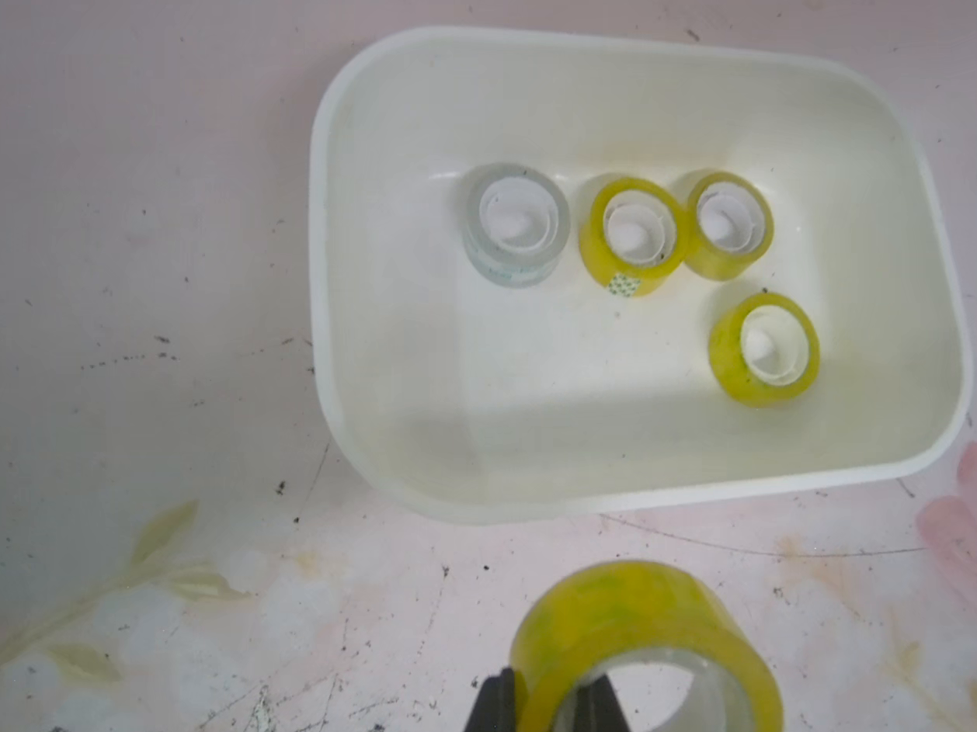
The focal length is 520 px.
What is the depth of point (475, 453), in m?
0.224
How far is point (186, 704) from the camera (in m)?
0.190
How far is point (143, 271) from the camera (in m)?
0.213
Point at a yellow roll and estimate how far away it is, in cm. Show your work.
Location: (638, 221)
Edges: (592, 275), (671, 196)
Apparent size = sqrt((671 - 592)^2 + (275 - 196)^2) = 112 px
True size ≈ 5.3 cm
Distance = focal length * true size / apparent size = 520 * 5.3 / 112 = 24.6 cm
